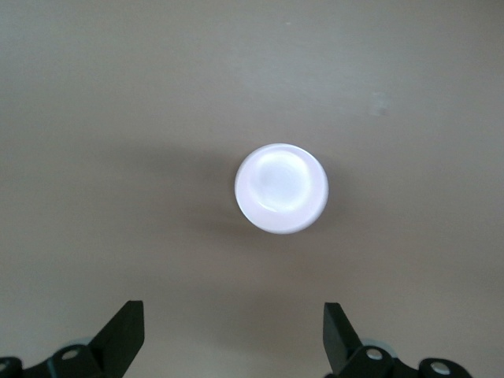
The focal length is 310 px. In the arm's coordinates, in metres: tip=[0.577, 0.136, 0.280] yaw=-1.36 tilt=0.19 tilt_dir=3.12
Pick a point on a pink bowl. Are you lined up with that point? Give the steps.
Pink bowl: pixel (280, 190)
Spot straight below the gripper: (255, 182)
Gap right in the picture ≈ 0.036 m
Gap up in the picture ≈ -0.013 m
Picture right, in the arm's axes = (cos(yaw), sin(yaw)) = (cos(-1.36), sin(-1.36)) = (0.209, -0.978)
Picture up, in the arm's axes = (-sin(yaw), cos(yaw)) = (0.978, 0.209)
Move = gap right × picture right + gap up × picture up = 0.036 × (0.209, -0.978) + (-0.013) × (0.978, 0.209) = (-0.005, -0.038) m
Goal = tip + move = (0.577, 0.136) + (-0.005, -0.038) = (0.572, 0.098) m
Distance to move = √((-0.005)² + (-0.038)²) = 0.038 m
Lined up (within 0.02 m)? 0.038 ≥ 0.02, so no
